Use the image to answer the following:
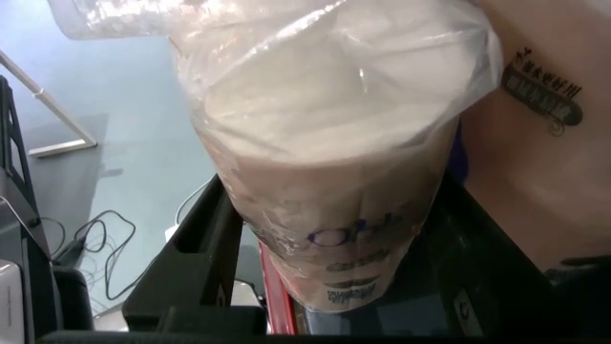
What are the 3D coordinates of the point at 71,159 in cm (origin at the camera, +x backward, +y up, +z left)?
(-156.1, 6.4, 117.5)

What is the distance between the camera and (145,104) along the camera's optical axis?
1666mm

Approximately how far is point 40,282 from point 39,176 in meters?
1.541

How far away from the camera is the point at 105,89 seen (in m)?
1.773

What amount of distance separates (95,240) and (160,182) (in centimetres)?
34.8

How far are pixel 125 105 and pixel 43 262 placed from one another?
1525mm

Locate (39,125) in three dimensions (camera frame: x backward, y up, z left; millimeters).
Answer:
(-1707, 255, 1459)

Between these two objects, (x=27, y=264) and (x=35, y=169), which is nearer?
(x=27, y=264)

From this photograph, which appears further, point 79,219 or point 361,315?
point 79,219

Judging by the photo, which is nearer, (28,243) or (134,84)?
(28,243)

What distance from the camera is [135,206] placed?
4.449 ft

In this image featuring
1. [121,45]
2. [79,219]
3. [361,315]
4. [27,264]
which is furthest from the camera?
[121,45]

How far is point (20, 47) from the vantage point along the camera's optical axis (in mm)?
2117

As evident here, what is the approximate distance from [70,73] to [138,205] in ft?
3.843

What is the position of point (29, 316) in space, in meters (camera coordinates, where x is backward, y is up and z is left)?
(-0.326, -0.152, 0.289)

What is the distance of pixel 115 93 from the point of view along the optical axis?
174.2 cm

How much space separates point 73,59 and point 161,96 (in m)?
0.811

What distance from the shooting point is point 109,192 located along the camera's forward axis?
1.419 metres

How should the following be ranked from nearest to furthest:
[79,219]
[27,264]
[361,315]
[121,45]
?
[361,315] → [27,264] → [79,219] → [121,45]

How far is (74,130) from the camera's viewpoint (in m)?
1.527

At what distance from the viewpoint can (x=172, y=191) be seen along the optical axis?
1368 millimetres

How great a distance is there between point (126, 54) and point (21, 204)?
183.6 centimetres

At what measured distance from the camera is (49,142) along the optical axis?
1.631 meters
